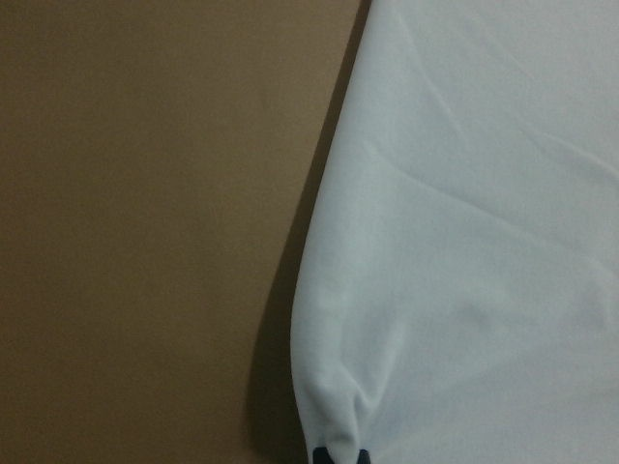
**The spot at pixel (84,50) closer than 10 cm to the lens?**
Nope

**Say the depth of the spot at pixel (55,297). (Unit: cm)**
14.0 cm.

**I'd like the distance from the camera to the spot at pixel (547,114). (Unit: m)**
Roughly 0.236 m from the viewpoint.

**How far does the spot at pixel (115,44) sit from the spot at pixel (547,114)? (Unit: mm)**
I'd say 208 mm.

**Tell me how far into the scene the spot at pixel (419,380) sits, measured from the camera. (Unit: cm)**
It's 18.4 cm away.

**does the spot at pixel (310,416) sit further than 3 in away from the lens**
Yep

